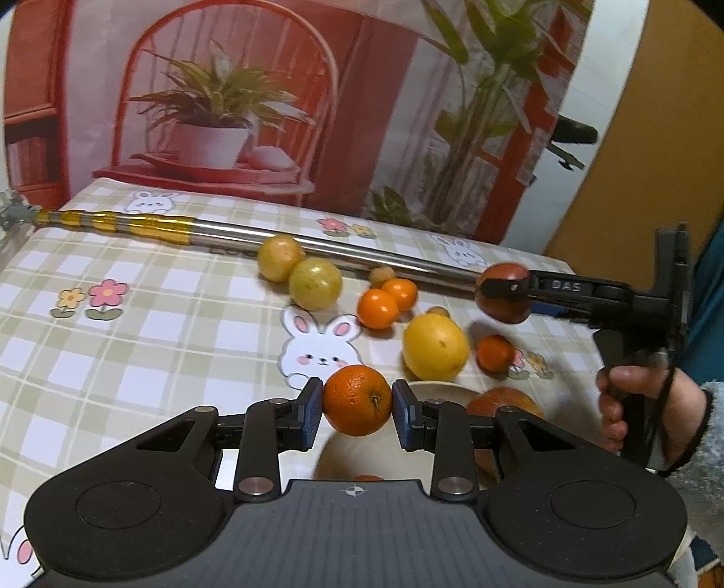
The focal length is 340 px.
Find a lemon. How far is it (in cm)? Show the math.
Position in the image: (435, 346)
Endpoints: (411, 320), (456, 376)
Span in the image = sqrt((456 - 411)^2 + (376 - 320)^2) = 72 px
Physical span ≈ 5.8 cm
Depth = focal length * physical span / span in the image = 340 * 5.8 / 72 = 27.4 cm
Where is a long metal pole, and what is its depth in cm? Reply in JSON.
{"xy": [226, 238], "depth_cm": 32.2}
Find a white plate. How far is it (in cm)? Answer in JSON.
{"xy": [435, 387], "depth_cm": 23.6}
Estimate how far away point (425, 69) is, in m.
0.493
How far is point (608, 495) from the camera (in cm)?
4.5
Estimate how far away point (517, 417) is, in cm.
8.5
